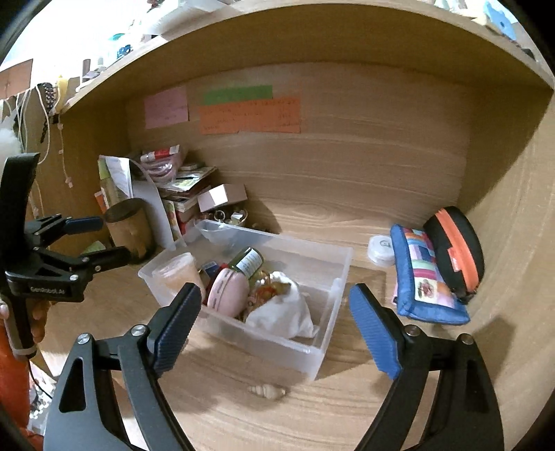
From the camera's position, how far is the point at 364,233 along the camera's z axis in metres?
0.40

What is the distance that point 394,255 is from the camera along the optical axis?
0.32m

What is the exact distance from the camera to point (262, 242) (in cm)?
33.5

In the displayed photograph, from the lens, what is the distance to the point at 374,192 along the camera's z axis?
0.35m

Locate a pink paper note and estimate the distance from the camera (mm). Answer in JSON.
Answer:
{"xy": [166, 106], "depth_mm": 385}

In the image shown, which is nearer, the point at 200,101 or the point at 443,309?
the point at 443,309

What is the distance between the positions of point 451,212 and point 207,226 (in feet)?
1.35

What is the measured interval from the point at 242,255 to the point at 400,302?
23.6cm

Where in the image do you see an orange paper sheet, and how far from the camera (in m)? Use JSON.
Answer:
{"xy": [250, 116], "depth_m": 0.353}

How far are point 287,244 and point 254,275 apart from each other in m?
0.08

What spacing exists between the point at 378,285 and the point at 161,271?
1.083 ft

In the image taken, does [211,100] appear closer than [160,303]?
No

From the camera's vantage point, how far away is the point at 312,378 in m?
0.20

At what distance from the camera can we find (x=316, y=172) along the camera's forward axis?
37.3cm

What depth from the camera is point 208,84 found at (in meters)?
0.34

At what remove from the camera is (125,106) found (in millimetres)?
407

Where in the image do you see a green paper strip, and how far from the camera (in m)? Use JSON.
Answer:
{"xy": [238, 94], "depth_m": 0.335}

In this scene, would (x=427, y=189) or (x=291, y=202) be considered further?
(x=291, y=202)

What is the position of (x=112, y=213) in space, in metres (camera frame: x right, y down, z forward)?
(-0.313, -0.035, 0.330)

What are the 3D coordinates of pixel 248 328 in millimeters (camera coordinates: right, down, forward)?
(-24, 90, 185)

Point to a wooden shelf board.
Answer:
(312, 31)
